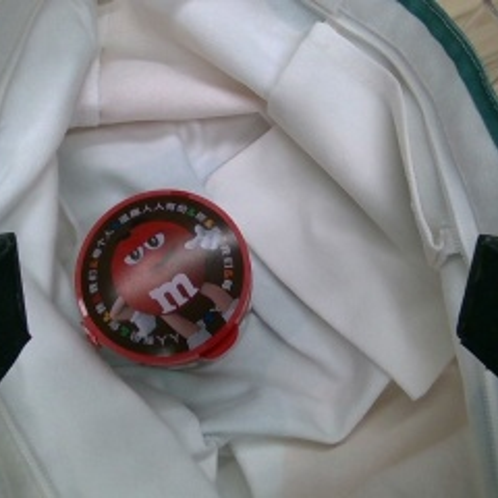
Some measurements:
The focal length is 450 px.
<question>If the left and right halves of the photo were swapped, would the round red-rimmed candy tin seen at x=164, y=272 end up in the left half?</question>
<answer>no</answer>
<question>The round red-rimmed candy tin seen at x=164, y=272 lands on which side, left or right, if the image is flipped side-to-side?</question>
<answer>right</answer>
